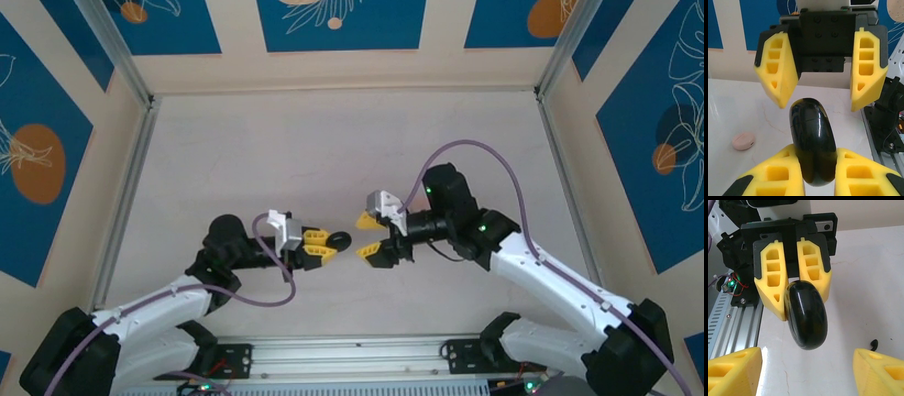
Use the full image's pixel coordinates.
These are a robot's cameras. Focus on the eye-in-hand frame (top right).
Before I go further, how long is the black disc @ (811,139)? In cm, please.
Approximately 4.4 centimetres.
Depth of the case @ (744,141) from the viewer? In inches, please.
I'd say 14.4 inches.
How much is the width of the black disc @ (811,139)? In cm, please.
Approximately 1.9 centimetres.
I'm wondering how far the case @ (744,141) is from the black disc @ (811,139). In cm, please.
It's about 34.9 centimetres.
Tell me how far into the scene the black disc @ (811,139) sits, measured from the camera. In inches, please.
Its depth is about 2.8 inches.
